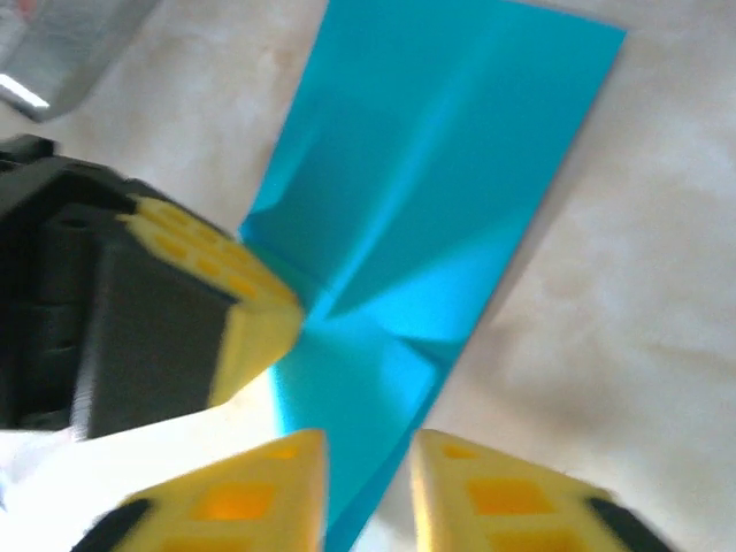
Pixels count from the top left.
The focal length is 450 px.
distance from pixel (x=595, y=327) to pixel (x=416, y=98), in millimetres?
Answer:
Approx. 87 mm.
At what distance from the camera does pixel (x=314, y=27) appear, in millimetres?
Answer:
Approx. 163 mm.
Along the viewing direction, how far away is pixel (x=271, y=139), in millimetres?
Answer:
Approx. 172 mm.
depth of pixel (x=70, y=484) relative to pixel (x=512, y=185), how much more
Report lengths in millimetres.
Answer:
Approx. 102 mm.
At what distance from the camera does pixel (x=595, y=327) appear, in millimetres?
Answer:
Approx. 121 mm.
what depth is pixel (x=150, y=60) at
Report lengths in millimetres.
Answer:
Approx. 205 mm.
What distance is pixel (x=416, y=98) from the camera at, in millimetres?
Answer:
Approx. 144 mm.
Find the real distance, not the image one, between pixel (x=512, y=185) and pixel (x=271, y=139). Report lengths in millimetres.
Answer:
Approx. 92 mm.
